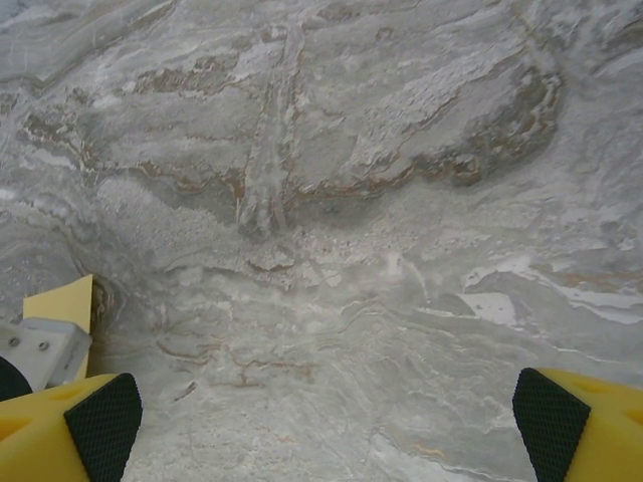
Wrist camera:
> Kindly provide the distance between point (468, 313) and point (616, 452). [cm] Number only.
20.1
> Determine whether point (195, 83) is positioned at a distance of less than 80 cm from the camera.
Yes.
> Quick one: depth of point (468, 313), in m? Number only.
0.258
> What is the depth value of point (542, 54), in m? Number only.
0.281
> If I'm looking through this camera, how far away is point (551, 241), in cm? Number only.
25.2
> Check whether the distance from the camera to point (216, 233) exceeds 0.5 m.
No.
